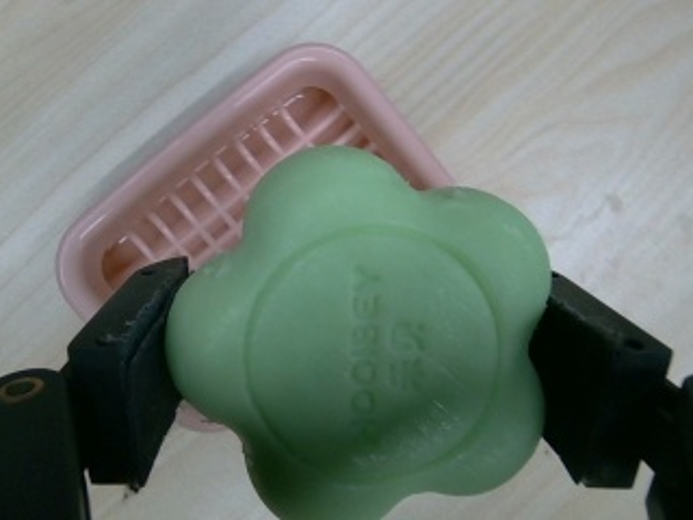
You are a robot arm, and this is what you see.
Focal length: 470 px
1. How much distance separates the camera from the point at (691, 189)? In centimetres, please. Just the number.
21.1
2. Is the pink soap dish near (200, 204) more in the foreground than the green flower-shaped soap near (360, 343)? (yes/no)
no
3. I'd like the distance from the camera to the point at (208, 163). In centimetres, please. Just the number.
16.0
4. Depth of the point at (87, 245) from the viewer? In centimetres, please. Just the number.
14.5
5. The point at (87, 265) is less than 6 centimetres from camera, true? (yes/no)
no
